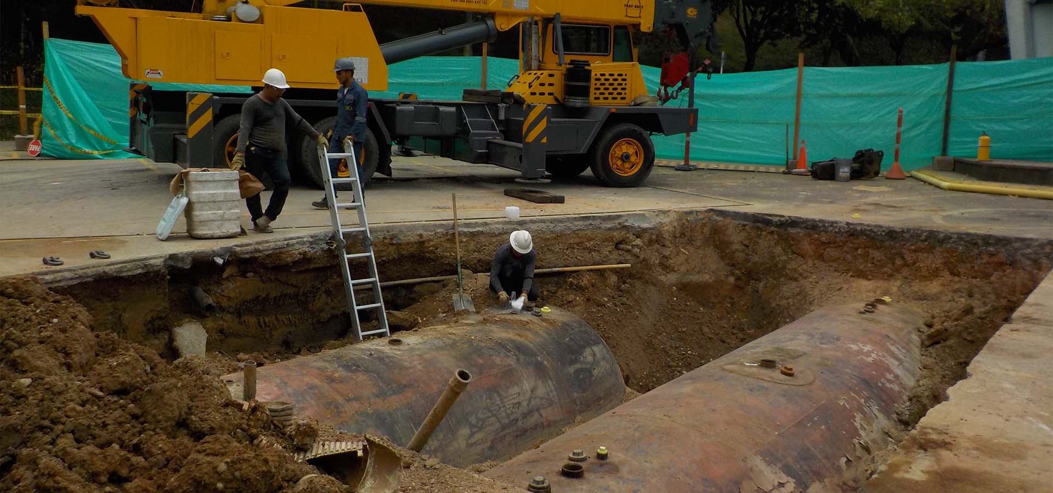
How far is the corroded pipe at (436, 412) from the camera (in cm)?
378.9
